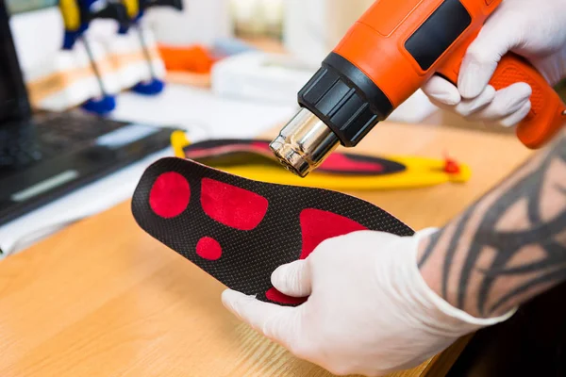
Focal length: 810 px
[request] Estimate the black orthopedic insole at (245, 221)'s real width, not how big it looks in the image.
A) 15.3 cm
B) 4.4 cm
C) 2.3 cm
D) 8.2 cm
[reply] D
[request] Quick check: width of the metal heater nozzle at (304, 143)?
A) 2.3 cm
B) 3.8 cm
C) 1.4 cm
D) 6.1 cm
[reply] B
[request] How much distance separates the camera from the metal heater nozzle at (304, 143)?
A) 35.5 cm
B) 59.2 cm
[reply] B
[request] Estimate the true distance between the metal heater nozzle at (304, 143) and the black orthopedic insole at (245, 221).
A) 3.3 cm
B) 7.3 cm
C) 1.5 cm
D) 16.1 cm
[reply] B
